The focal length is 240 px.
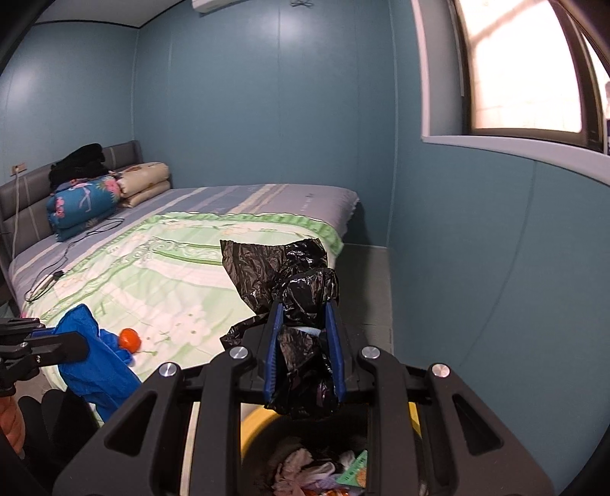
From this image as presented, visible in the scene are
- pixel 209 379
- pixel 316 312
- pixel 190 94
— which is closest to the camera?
pixel 209 379

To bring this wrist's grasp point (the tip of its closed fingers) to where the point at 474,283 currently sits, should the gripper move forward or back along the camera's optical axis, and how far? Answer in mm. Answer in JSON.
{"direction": "forward", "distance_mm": 197}

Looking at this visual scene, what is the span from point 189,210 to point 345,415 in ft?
4.52

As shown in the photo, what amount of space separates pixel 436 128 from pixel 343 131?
934mm

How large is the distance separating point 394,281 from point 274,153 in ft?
4.16

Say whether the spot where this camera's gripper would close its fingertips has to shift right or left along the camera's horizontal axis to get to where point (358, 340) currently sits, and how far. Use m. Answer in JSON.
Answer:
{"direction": "right", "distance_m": 0.021}

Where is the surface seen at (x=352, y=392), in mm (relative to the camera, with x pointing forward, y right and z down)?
(65, 15, 47)

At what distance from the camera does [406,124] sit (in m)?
1.06

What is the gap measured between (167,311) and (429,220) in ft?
2.56

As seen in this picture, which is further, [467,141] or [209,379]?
[467,141]

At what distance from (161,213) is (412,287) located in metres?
1.49

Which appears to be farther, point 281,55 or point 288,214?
point 281,55

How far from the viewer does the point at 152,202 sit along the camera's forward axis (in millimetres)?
1621

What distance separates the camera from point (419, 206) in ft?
2.66

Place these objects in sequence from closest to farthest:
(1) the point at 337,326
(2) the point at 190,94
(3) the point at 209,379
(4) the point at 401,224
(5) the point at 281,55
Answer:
1. (3) the point at 209,379
2. (1) the point at 337,326
3. (4) the point at 401,224
4. (5) the point at 281,55
5. (2) the point at 190,94

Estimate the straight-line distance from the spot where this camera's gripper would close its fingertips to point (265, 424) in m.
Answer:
0.22

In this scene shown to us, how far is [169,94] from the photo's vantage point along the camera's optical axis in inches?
64.80

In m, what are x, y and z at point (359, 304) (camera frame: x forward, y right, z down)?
(1.232, 0.298, 0.308)

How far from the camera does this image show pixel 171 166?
6.521 ft

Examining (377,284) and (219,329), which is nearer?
(219,329)

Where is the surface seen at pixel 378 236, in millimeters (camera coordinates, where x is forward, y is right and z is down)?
(1784, 580, -93)

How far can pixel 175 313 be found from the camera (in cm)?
45.3

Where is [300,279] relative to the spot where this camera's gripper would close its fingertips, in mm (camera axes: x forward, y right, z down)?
(3, -4, -19)

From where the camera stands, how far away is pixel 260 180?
1839 mm

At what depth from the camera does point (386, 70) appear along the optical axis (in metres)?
1.21

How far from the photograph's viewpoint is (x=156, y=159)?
1994 mm

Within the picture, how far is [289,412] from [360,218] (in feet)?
5.74
